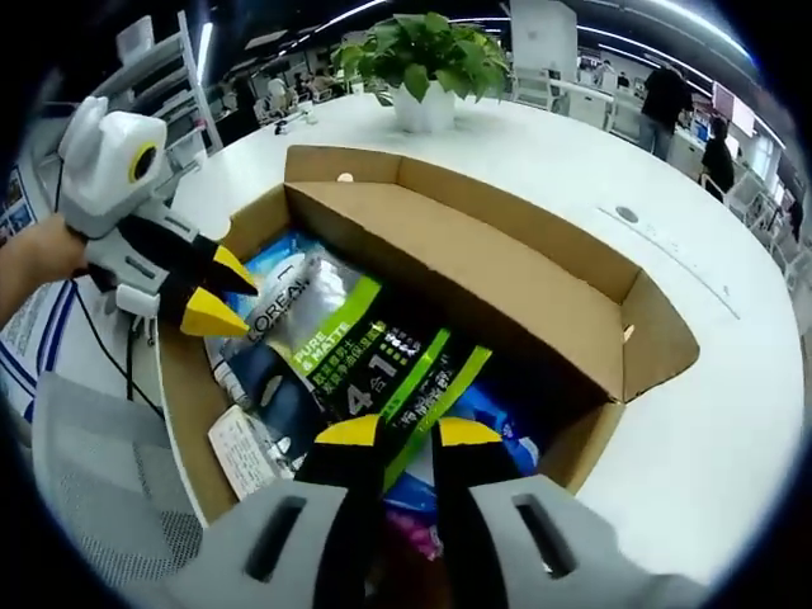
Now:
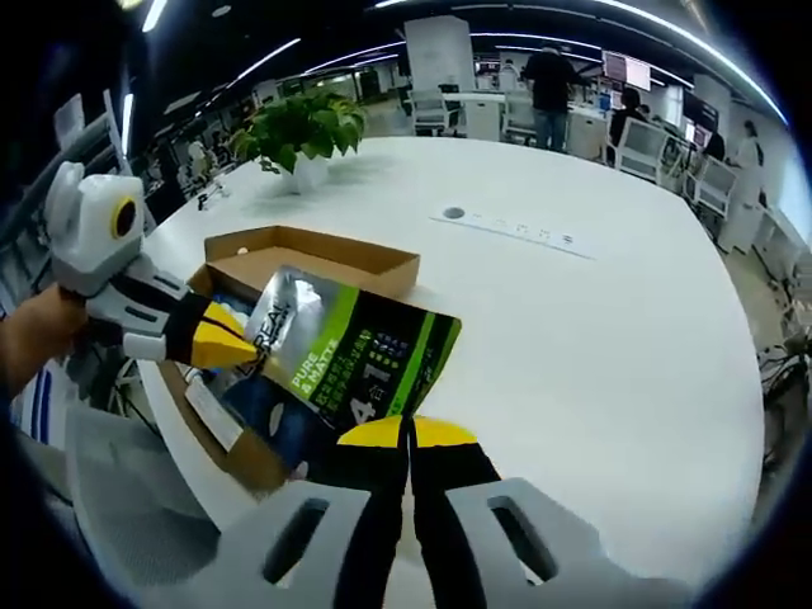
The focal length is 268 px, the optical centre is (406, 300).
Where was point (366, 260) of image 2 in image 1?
[559, 247]
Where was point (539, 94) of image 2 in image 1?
[649, 105]
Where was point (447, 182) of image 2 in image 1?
[603, 171]
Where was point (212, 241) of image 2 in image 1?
[305, 154]
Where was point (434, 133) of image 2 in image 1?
hidden
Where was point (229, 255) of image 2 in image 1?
[323, 180]
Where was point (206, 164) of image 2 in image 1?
[285, 101]
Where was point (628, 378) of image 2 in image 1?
out of view
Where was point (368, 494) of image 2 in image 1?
on the gripper
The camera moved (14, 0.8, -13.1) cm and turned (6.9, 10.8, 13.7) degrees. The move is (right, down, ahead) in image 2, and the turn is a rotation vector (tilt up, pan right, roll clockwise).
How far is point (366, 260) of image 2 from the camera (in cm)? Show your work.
Match in image 1: (559, 247)
Lens distortion: too large to triangulate
Depth ≈ 36.8 cm
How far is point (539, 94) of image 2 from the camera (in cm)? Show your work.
Match in image 1: (649, 105)
Lens distortion: too large to triangulate
Depth ≈ 172.4 cm
